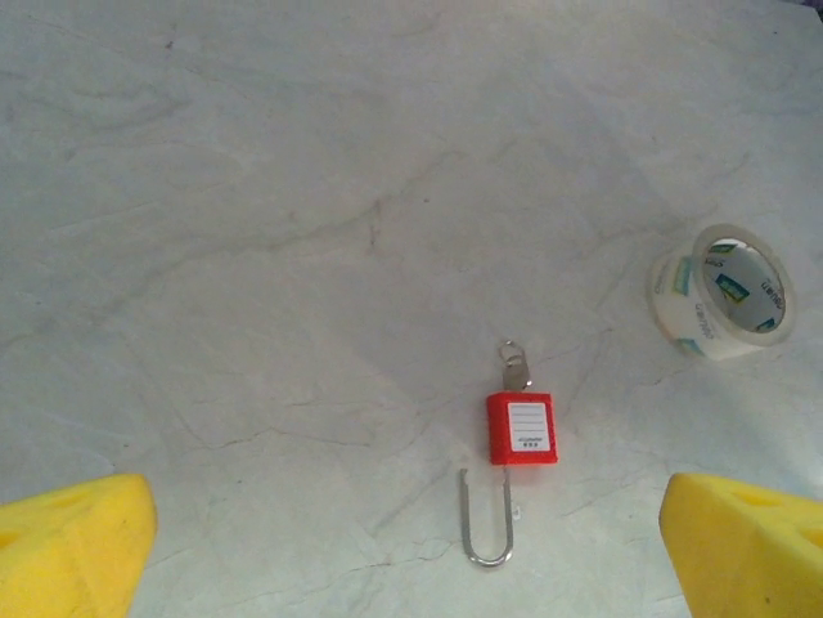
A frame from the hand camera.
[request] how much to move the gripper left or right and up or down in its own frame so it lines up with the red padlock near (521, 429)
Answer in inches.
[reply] right: 2.9, then down: 5.3
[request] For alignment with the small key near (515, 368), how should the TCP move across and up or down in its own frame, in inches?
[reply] right: 3.0, then down: 4.7
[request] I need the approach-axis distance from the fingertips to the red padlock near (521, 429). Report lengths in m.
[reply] 0.185
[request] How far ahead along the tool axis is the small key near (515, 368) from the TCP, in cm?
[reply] 23.2
